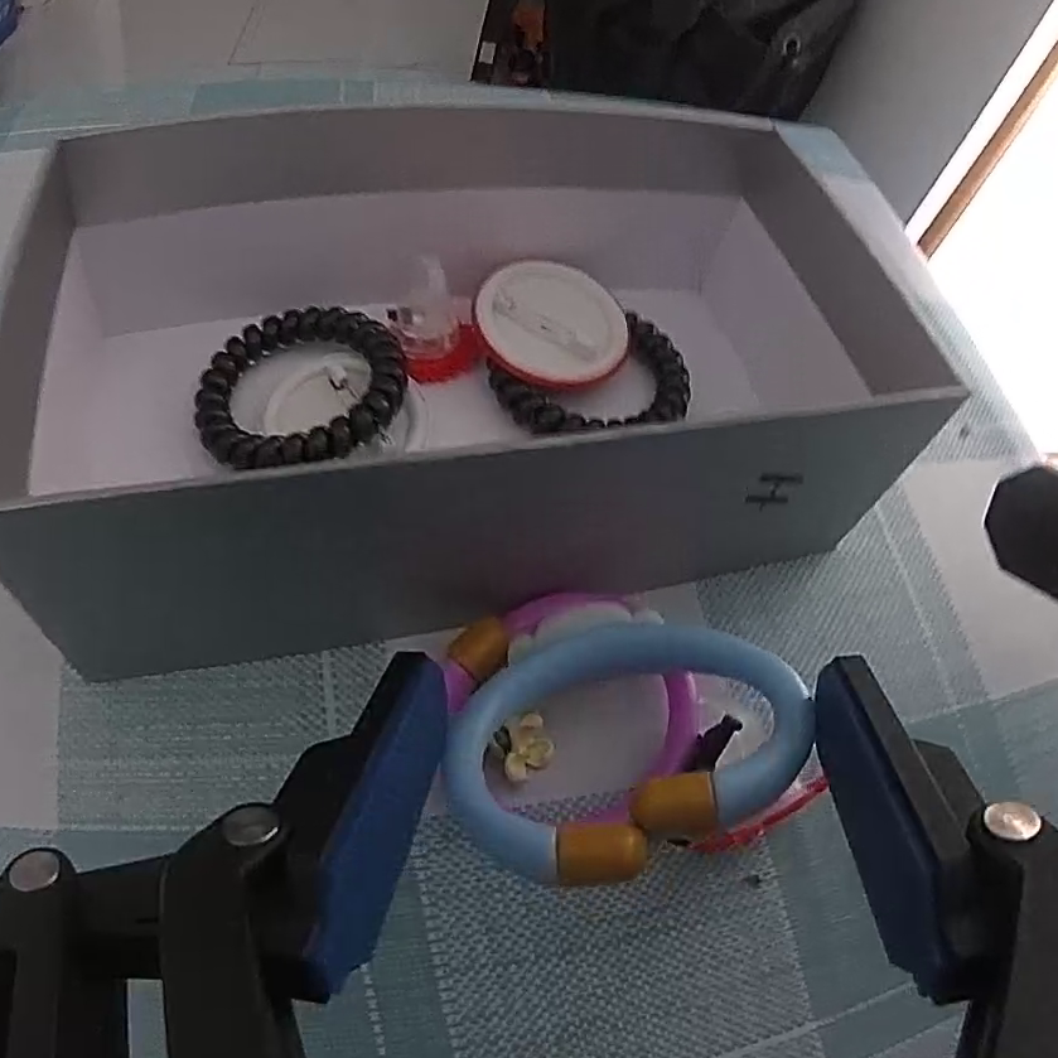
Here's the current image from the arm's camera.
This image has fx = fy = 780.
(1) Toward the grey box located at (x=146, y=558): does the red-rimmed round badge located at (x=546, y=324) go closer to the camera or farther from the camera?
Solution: Closer.
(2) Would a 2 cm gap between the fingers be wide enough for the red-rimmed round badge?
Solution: No.
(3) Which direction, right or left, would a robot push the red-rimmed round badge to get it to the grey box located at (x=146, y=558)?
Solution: Left.
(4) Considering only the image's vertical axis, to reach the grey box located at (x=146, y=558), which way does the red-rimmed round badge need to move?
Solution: Down.
